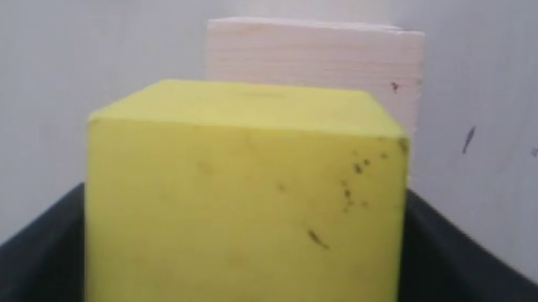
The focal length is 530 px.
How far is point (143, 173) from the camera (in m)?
0.10
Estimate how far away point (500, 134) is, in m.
0.27
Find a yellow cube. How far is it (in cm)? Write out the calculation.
Position in the image: (244, 203)
Edge pixels: (86, 222), (401, 224)
Size in pixels = √((401 - 86)² + (224 - 222)²) = 315 px
Actual size ≈ 5.6 cm
Distance from the camera = focal length · actual size / size in pixels = 530 · 5.6 / 315 = 9.4 cm
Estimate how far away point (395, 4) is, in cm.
26.5
